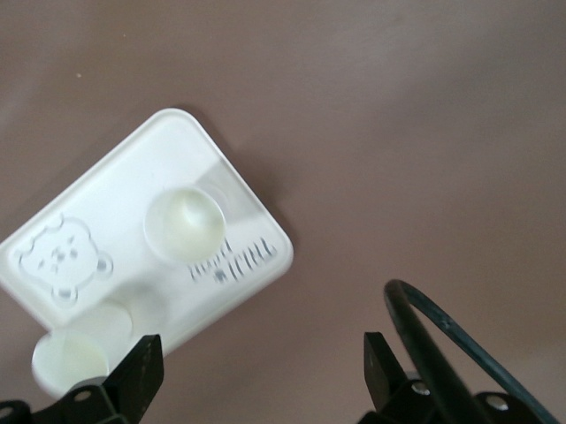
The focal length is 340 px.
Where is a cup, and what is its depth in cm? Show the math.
Location: (186, 223)
Endpoints: (145, 233), (224, 218)
Apparent span = sqrt((224 - 145)^2 + (233 - 218)^2) = 80 px
Actual span ≈ 8.7 cm
Distance from the camera = focal length * actual span / apparent span = 340 * 8.7 / 80 = 37.0 cm
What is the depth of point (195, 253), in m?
0.381
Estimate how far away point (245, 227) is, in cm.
39.8
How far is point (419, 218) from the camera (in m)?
0.394
